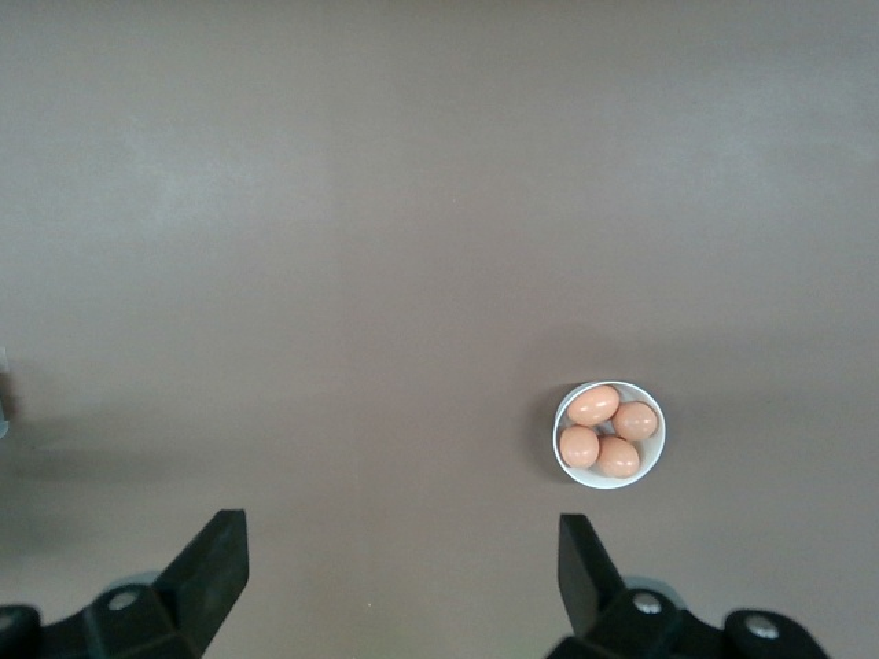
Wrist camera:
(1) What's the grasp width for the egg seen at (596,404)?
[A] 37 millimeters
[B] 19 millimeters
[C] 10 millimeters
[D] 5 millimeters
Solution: A
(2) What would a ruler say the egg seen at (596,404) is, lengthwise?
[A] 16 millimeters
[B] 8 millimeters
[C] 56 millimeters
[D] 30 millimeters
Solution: C
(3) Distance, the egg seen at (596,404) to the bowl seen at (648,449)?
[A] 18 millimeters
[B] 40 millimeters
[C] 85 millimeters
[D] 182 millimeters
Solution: C
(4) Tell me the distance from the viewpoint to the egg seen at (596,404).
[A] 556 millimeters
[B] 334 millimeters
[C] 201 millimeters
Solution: A
